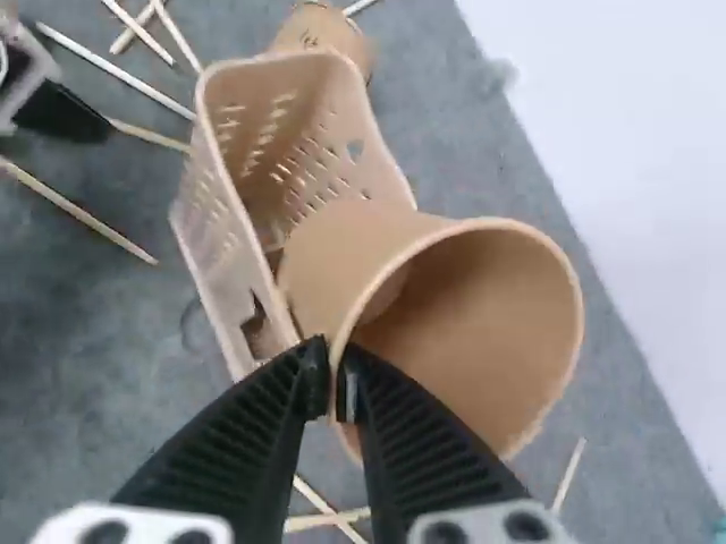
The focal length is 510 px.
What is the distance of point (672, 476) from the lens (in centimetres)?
49.5

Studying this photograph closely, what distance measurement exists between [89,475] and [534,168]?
1.469 ft

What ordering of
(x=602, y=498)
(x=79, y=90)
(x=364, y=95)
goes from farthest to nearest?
(x=602, y=498), (x=79, y=90), (x=364, y=95)

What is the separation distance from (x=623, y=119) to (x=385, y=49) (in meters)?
0.216

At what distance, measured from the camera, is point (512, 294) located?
0.586ft

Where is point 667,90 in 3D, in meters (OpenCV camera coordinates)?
(0.231, -0.144, 0.404)

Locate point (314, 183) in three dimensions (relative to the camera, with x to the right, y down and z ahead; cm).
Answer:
(-3.4, -5.0, 28.7)

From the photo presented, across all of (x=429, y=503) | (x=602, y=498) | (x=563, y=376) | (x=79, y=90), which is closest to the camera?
(x=429, y=503)

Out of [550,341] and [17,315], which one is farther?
[17,315]

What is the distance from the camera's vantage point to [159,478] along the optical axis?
83mm

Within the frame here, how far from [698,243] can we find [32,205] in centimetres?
50.1

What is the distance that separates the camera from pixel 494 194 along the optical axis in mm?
480

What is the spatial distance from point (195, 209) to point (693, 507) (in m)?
0.537

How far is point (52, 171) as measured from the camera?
31.5 cm

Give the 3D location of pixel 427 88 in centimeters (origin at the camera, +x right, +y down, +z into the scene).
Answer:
(4.8, -16.8, 47.0)

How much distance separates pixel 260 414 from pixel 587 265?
47.1 centimetres

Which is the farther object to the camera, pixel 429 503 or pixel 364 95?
pixel 364 95

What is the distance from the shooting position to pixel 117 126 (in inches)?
13.42

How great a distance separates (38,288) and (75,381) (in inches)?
2.28

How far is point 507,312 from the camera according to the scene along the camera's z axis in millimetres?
182

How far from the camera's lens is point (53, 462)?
11.13 inches

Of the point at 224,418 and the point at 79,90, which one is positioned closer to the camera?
the point at 224,418

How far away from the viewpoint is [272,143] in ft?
0.925
